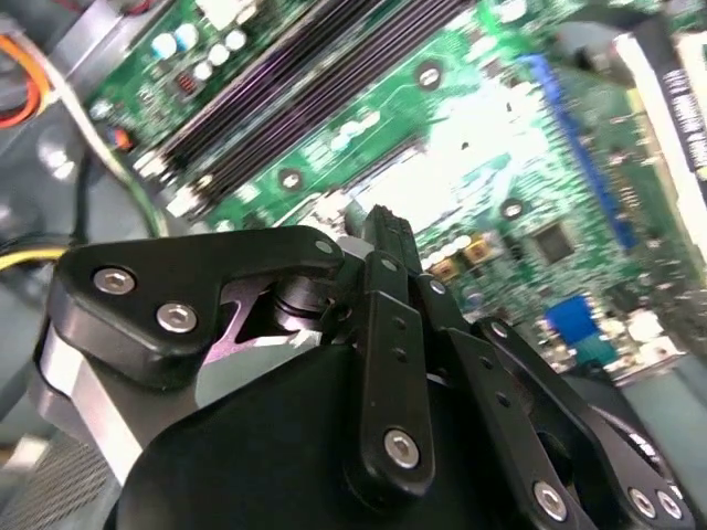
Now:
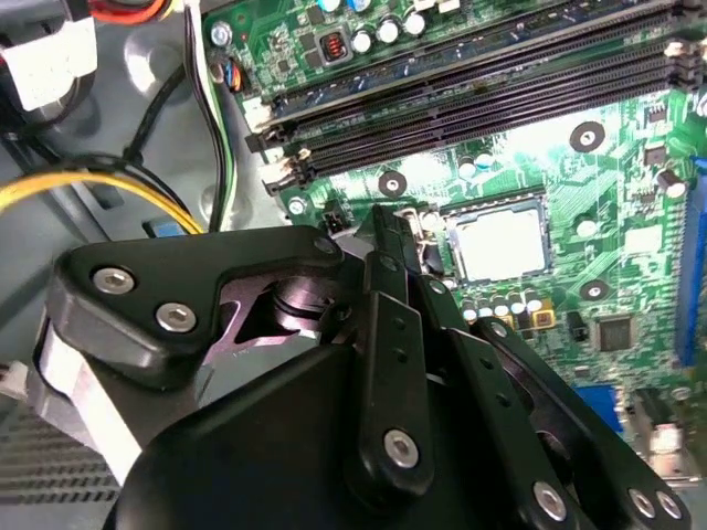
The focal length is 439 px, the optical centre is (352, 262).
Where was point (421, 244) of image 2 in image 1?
[338, 223]
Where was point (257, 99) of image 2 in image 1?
[151, 151]
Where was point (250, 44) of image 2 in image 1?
[127, 109]
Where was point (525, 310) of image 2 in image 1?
[458, 249]
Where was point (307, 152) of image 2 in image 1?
[209, 178]
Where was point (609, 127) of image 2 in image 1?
[441, 61]
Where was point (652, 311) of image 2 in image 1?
[575, 209]
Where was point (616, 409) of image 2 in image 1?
[594, 316]
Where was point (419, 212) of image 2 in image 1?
[322, 195]
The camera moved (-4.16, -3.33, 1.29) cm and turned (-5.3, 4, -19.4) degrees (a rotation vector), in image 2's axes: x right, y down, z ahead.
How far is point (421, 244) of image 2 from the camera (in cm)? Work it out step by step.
Match in image 1: (338, 223)
Lens distortion: small
Corrected for the turn = (338, 223) rotated by (5.3, -4, 19.4) degrees = (328, 174)
Disparity in x = 328 − 421 = -93 px
Pixels from centre = 328 − 352 = -24 px
Depth = (focal length × move right − pixels from centre × move ahead) / disparity = (439 × (-4.16) − (-24) × 1.29) / (-93) = (-1826.24 − (-30.96)) / (-93) = -1795.28 / (-93) = 19.3 cm
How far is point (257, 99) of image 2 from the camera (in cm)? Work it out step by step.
Match in image 1: (151, 151)
Lens distortion: small
Corrected for the turn = (151, 151) rotated by (5.3, -4, 19.4) degrees = (165, 32)
Disparity in x = 165 − 257 = -92 px
Pixels from centre = 165 − 352 = -187 px
Depth = (focal length × move right − pixels from centre × move ahead) / disparity = (439 × (-4.16) − (-187) × 1.29) / (-92) = (-1826.24 − (-241.23)) / (-92) = -1585.01 / (-92) = 17.2 cm
